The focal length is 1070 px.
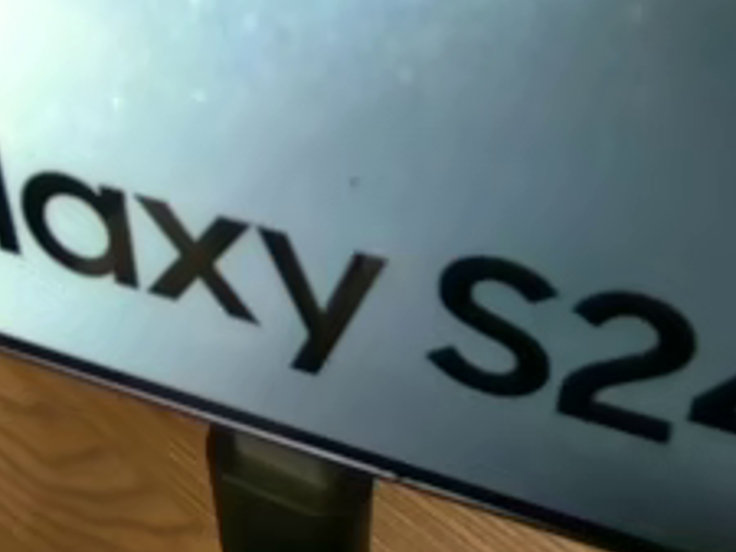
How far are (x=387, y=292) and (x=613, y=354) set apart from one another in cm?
1.1

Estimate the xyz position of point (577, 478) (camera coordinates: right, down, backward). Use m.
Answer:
(0.011, 0.011, -0.057)

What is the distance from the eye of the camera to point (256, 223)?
5.4 cm

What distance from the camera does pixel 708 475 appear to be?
0.054 metres

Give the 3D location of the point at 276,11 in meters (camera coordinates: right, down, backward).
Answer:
(-0.004, -0.012, -0.047)

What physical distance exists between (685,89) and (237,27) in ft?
0.064

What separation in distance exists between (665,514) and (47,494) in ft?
1.510

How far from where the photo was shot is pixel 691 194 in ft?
0.149

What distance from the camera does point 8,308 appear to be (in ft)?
0.213

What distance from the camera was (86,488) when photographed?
0.472 meters

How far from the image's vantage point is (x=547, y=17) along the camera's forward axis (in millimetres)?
43

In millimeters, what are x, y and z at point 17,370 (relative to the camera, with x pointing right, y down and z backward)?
(-167, 45, -499)

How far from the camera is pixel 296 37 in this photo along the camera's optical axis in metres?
0.047

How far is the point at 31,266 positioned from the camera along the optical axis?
62mm

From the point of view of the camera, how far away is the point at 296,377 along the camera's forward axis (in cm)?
6.0
